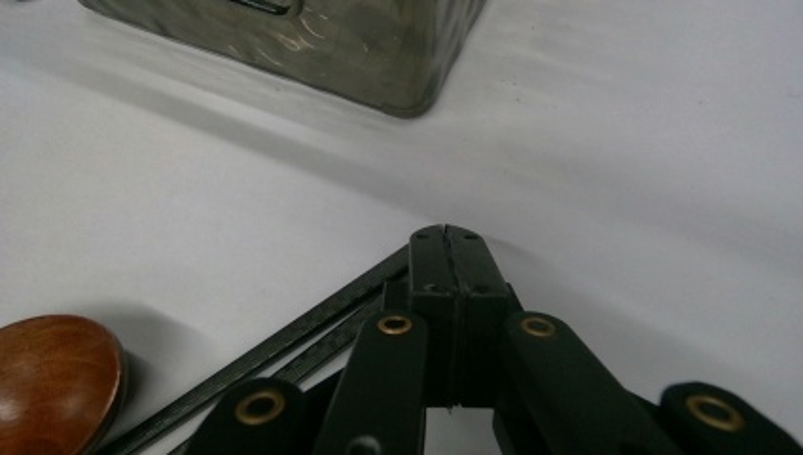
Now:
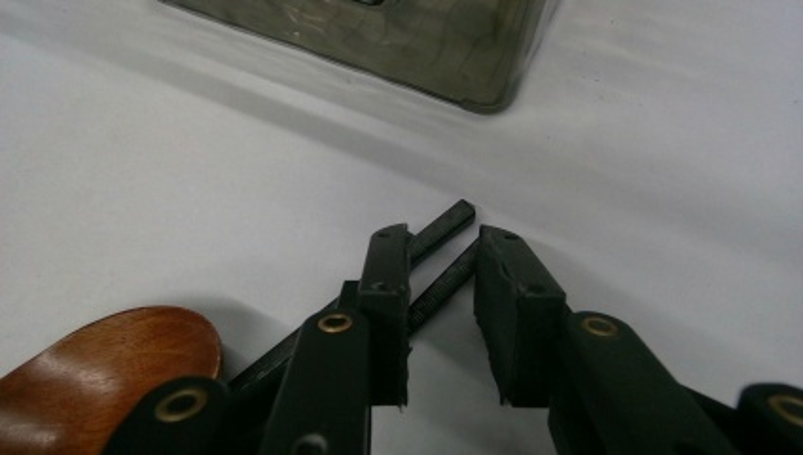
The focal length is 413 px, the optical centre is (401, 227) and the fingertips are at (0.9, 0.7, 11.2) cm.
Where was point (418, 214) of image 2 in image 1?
[339, 217]
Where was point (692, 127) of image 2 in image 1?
[602, 128]
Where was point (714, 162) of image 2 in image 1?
[623, 160]
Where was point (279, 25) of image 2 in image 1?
[207, 36]
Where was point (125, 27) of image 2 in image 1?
[66, 39]
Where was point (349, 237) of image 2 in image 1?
[269, 239]
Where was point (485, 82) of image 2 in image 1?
[404, 88]
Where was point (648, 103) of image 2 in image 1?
[562, 105]
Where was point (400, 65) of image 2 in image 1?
[321, 72]
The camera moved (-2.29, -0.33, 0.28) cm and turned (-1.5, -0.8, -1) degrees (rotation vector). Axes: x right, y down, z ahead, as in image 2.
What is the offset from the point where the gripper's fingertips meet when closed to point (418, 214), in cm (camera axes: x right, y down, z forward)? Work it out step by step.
Match in image 1: (339, 217)
Lens distortion: small
Without the rotation = (339, 217) rotated by (1.5, 0.8, 1) degrees = (345, 205)
Disparity in x = 345 - 418 = -73 px
Pixels from centre = 345 - 401 = -56 px
Depth = (focal length · move right - pixels from centre · move ahead) / disparity = (413 · (-2.29) - (-56) · 0.28) / (-73) = (-945.77 - (-15.68)) / (-73) = -930.09 / (-73) = 12.7 cm
Right of the camera = (x - centre x) · depth / focal length = (418 - 401) · 12.7 / 413 = 0.5 cm
Down from the camera = (y - centre y) · depth / focal length = (214 - 227) · 12.7 / 413 = -0.4 cm
Offset = (right, down, depth) - fingertips = (0.5, -0.4, 12.7) - (0.9, 0.7, 11.2) = (-0.4, -1.1, 1.5) cm
Between the fingers? no
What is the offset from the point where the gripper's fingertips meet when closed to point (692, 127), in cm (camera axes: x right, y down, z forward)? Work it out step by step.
Match in image 1: (602, 128)
Lens distortion: small
Without the rotation = (602, 128) rotated by (1.5, 0.8, 1) degrees = (612, 119)
Disparity in x = 612 - 692 = -80 px
Pixels from centre = 612 - 401 = 211 px
Depth = (focal length · move right - pixels from centre · move ahead) / disparity = (413 · (-2.29) - 211 · 0.28) / (-80) = (-945.77 - 59.08) / (-80) = -1004.85 / (-80) = 12.6 cm
Right of the camera = (x - centre x) · depth / focal length = (692 - 401) · 12.6 / 413 = 8.9 cm
Down from the camera = (y - centre y) · depth / focal length = (127 - 227) · 12.6 / 413 = -3.1 cm
Offset = (right, down, depth) - fingertips = (8.9, -3.1, 12.6) - (0.9, 0.7, 11.2) = (8.0, -3.8, 1.4) cm
Between the fingers? no
